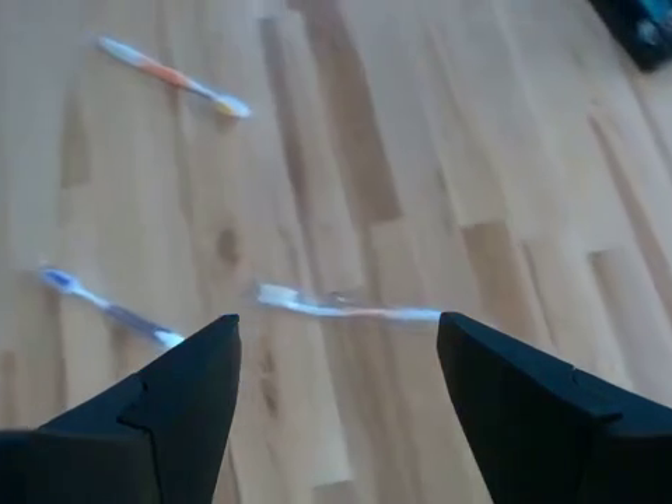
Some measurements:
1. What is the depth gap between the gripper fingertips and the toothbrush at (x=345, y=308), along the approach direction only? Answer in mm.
Roughly 239 millimetres.
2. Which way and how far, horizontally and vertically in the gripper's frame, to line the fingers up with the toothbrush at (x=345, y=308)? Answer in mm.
Right: 23 millimetres / down: 120 millimetres.
